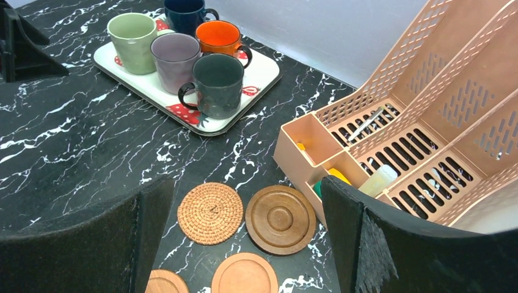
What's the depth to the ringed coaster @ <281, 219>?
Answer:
Estimated at 16.1 in.
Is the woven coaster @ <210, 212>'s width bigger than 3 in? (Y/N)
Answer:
Y
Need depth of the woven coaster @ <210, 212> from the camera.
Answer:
The camera is 15.9 in from the woven coaster @ <210, 212>.
